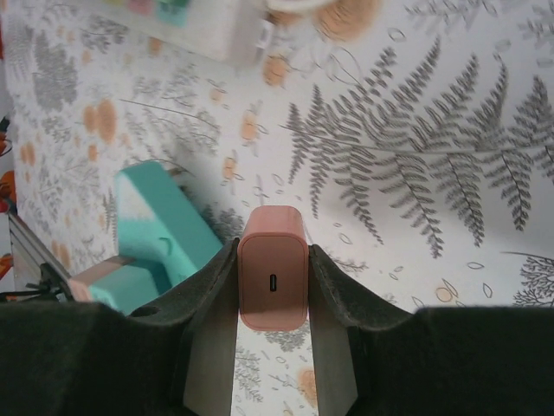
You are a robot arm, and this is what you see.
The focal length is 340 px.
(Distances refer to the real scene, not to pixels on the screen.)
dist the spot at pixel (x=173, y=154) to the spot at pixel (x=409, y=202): 20.5 centimeters
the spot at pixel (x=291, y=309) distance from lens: 13.1 centimeters
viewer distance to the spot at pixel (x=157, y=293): 25.6 centimeters
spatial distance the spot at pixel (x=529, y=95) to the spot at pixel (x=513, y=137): 1.7 centimeters
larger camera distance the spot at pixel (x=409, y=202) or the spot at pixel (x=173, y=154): the spot at pixel (x=173, y=154)
